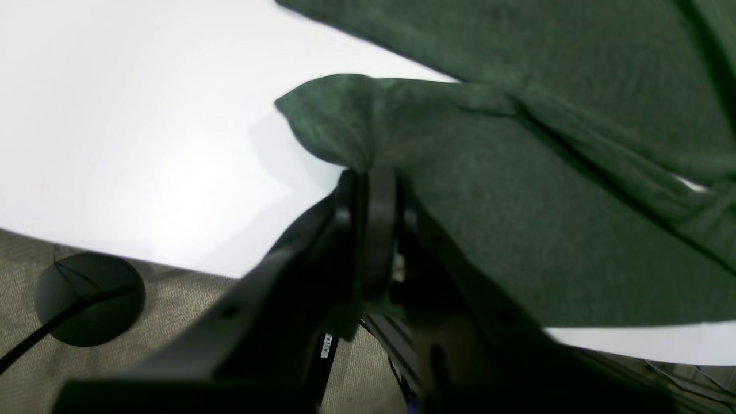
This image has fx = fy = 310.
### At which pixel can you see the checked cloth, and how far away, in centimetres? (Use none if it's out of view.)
none

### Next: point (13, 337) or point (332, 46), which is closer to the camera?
Point (332, 46).

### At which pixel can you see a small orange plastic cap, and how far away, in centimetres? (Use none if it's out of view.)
none

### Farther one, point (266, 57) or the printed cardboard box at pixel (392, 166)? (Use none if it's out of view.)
none

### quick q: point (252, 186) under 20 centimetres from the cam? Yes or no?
Yes.

